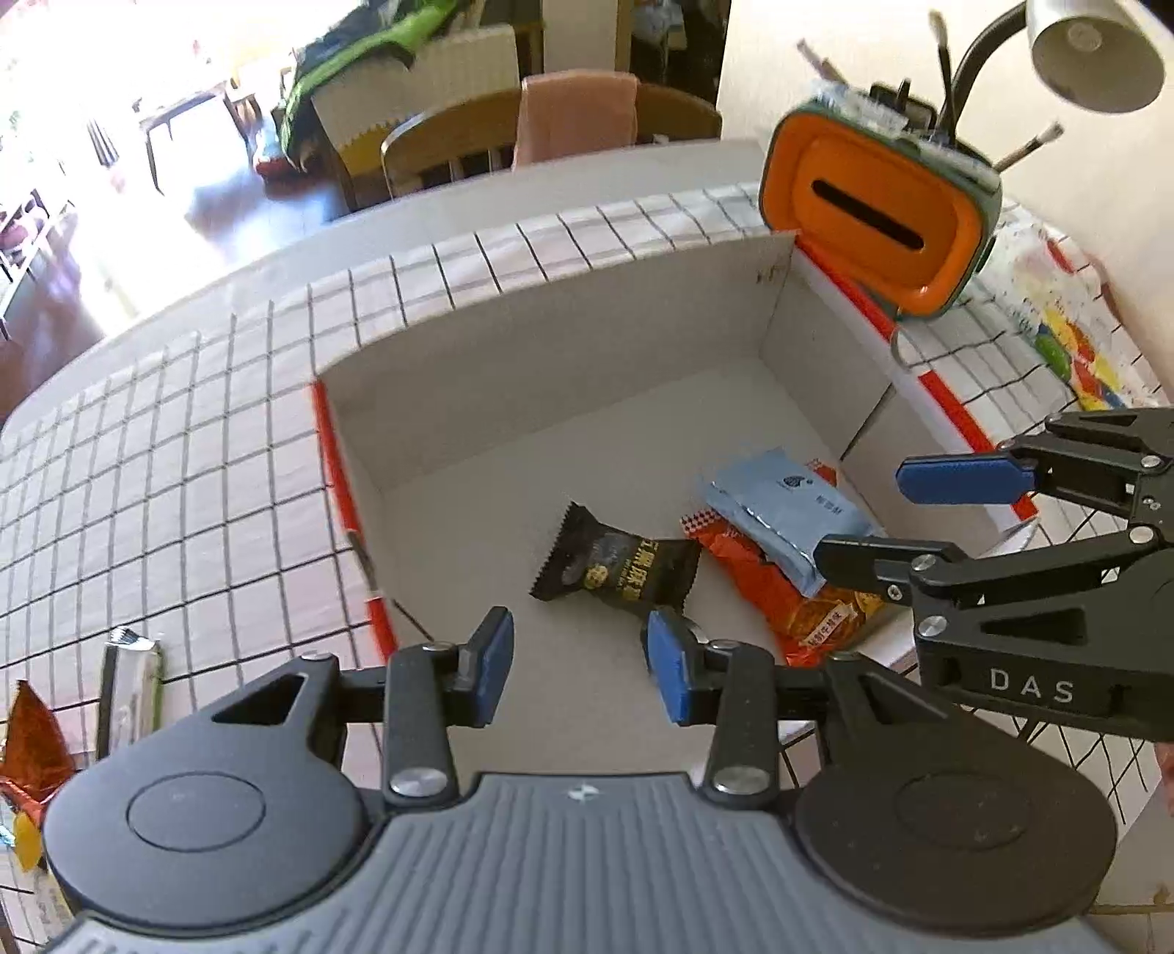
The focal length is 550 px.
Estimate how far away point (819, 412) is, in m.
0.315
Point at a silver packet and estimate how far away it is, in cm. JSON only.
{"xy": [132, 690], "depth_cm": 22.0}
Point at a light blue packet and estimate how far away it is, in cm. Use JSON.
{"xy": [785, 514], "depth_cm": 25.1}
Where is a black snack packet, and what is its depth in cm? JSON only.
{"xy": [616, 569], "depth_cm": 24.9}
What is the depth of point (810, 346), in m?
0.300
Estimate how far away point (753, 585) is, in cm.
25.8
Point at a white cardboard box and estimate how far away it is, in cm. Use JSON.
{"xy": [551, 344], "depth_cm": 27.4}
